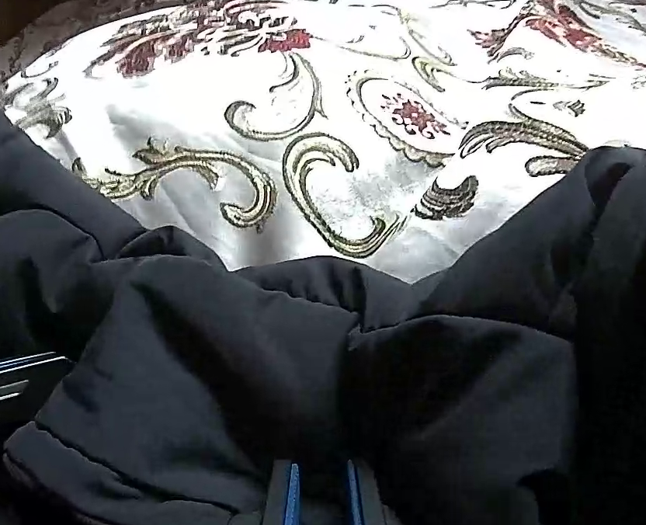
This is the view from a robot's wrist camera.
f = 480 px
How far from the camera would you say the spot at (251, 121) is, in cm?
~24.4 cm
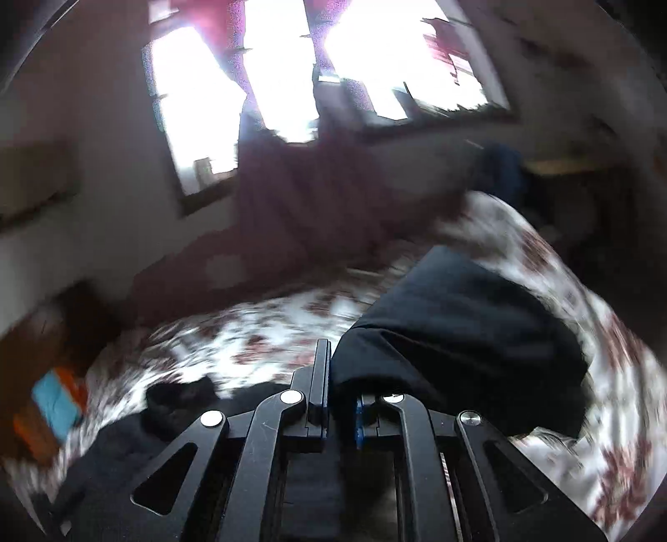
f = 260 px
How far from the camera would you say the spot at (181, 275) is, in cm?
~107.5 cm
